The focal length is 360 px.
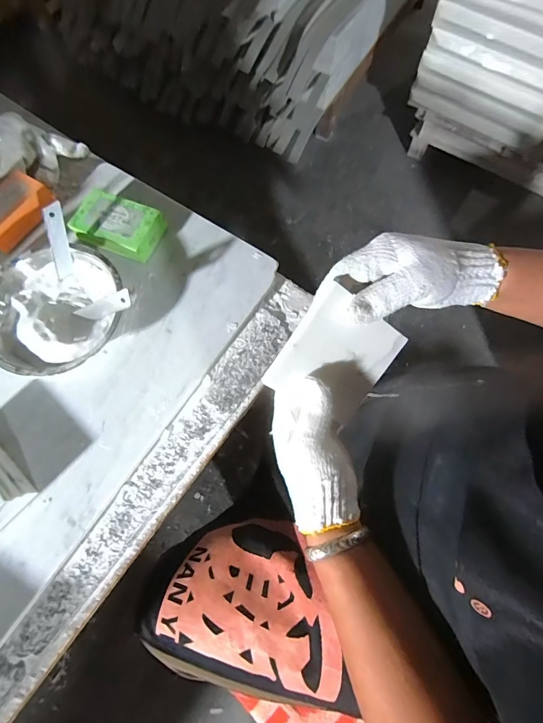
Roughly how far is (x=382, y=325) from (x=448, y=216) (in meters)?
1.437

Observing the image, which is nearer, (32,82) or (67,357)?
(67,357)

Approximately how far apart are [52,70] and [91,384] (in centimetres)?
245.9

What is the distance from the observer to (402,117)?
152.4 centimetres

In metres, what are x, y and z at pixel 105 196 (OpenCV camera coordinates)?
(-0.198, -0.196, 0.432)

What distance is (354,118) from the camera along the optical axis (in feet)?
5.260

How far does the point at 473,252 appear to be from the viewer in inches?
11.74

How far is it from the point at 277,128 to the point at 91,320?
1236 millimetres

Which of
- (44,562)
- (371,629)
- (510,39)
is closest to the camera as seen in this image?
(371,629)

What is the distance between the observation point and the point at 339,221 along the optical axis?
4.922 ft

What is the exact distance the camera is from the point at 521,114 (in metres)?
1.183

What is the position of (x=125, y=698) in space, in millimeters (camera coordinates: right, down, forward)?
(-383, 882, 951)

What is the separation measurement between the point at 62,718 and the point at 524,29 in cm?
245.6

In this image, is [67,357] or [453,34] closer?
[67,357]

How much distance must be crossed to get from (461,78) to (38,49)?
6.761 feet

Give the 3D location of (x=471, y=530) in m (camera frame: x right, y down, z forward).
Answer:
(0.116, 0.098, 0.211)

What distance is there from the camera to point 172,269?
43.5cm

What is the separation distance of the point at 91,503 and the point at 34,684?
0.162 m

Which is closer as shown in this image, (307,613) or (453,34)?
(307,613)

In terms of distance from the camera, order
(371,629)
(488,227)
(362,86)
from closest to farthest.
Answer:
(371,629), (488,227), (362,86)

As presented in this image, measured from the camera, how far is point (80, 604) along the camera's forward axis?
348 millimetres

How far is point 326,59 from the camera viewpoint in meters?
1.249

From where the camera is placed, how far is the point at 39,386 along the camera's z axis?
15.41 inches
